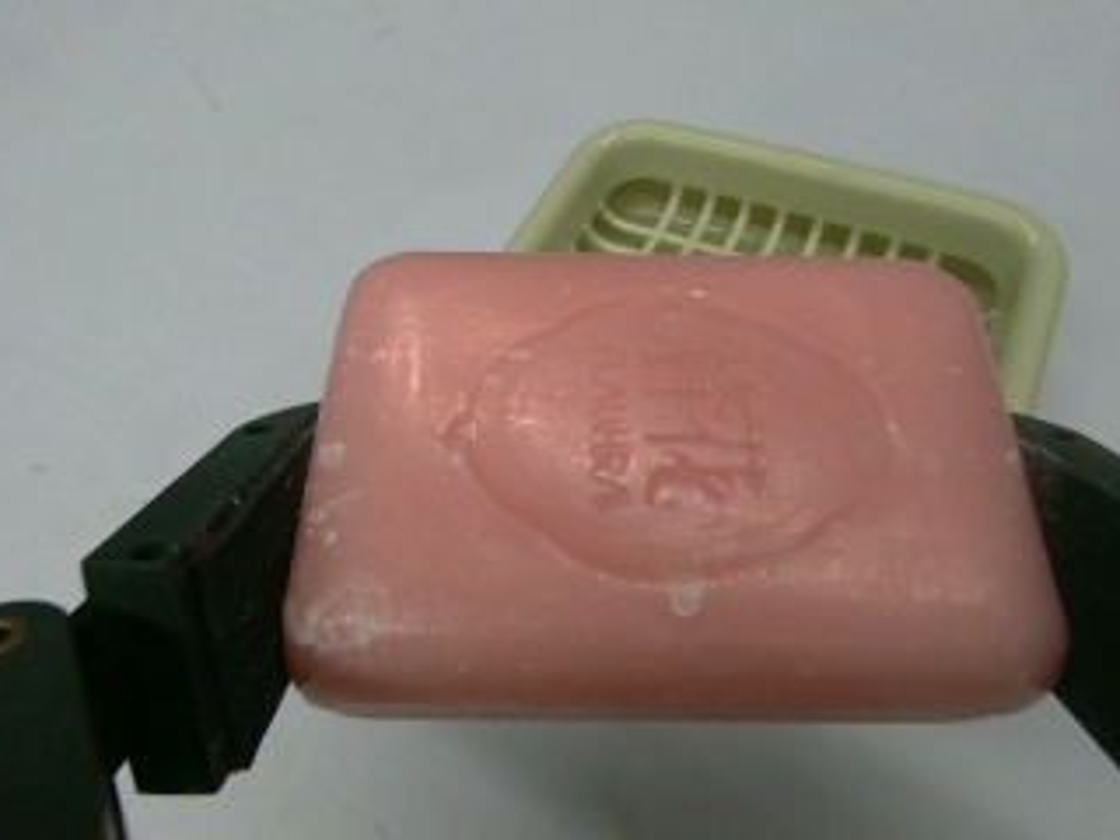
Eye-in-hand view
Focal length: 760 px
Input: From the camera's point of view, does the soap dish at pixel 663,187 need to move closer or farther to get to the soap bar? Answer in JSON.
Output: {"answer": "closer"}
Input: The soap bar wider than 0.089 m? Answer in JSON.
Output: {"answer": false}
Input: To reach the soap bar, which vertical direction in the picture must the soap dish at pixel 663,187 travel? Answer in JSON.
Output: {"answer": "down"}
